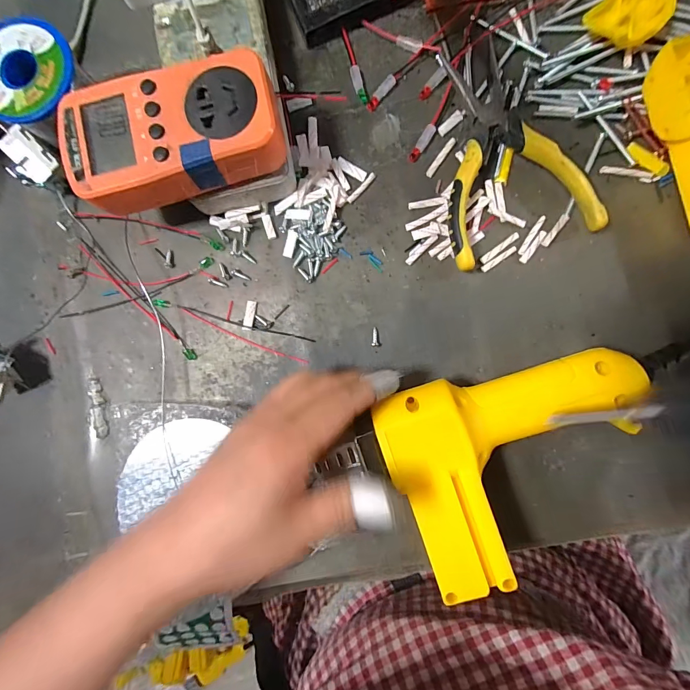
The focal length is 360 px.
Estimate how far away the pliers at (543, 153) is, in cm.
24.6
